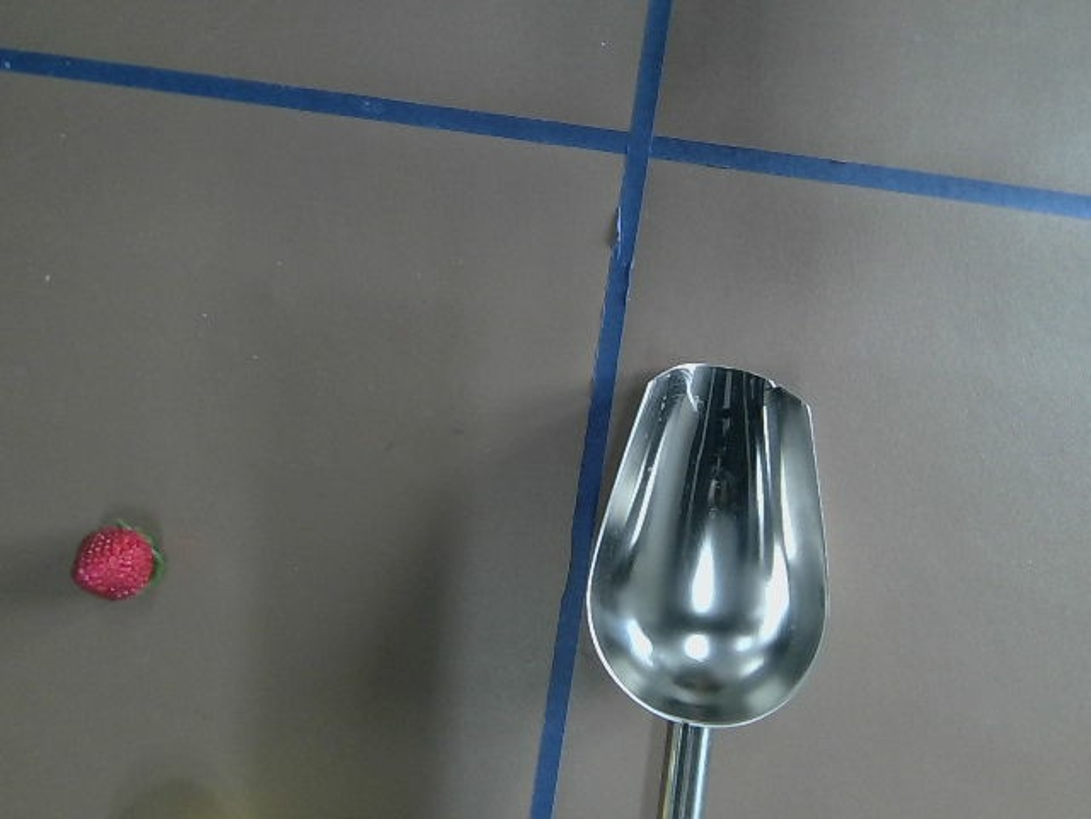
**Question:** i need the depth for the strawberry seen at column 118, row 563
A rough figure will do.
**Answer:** Roughly 34 centimeters

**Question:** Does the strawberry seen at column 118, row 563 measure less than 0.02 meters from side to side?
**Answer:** Nope

